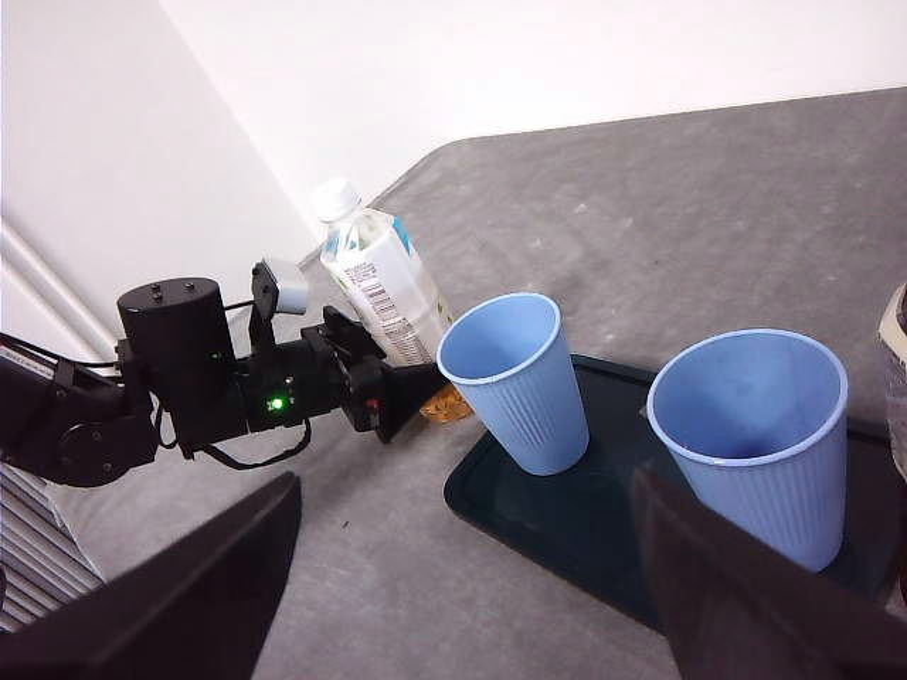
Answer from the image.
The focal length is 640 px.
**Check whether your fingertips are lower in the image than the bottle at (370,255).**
yes

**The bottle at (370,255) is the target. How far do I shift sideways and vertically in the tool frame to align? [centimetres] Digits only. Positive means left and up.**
6.0, -2.6

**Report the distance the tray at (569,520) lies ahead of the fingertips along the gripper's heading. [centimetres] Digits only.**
21.7

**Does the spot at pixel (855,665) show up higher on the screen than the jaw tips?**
no

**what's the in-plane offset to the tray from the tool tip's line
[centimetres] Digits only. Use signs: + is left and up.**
-6.3, -17.1

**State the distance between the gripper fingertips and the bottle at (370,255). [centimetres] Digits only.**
30.2

